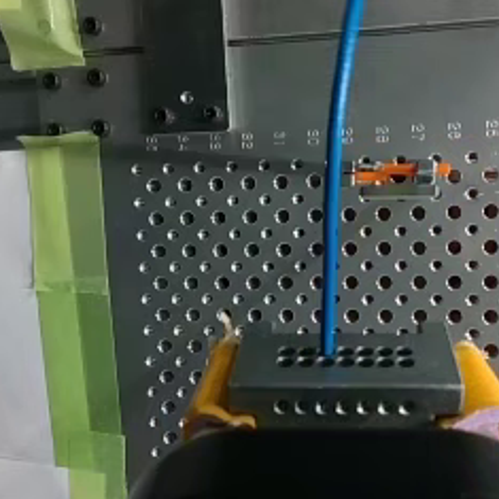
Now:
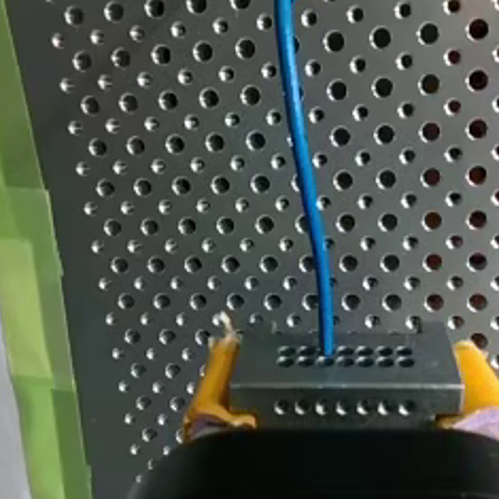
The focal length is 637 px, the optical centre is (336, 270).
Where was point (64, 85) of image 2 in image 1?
[148, 361]
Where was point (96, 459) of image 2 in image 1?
out of view
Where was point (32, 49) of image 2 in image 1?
[128, 335]
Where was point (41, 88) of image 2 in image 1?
[130, 362]
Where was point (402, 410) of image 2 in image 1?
moved
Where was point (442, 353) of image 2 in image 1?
on the gripper
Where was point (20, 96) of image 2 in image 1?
[113, 366]
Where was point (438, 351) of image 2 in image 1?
on the gripper
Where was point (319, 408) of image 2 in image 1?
moved
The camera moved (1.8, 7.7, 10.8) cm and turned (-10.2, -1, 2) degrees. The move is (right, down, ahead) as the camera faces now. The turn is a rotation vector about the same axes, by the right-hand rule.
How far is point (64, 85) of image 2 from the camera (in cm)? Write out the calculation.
Same point in image 1: (148, 361)
Lens distortion: small
Without the rotation = (148, 361) rotated by (10.2, 1, -2) degrees = (163, 253)
Parallax in y = 253 - 85 = 168 px
Pixels from centre = 253 - 270 = -17 px
Depth = (focal length · move down - pixels from centre · move ahead) / parallax = (637 · 7.7 - (-17) · 10.8) / 168 = (4904.9 - (-183.6)) / 168 = 5088.5 / 168 = 30.3 cm
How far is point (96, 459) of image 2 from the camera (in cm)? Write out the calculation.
Same point in image 1: out of view, so can't triangulate
Depth ≈ 37.4 cm
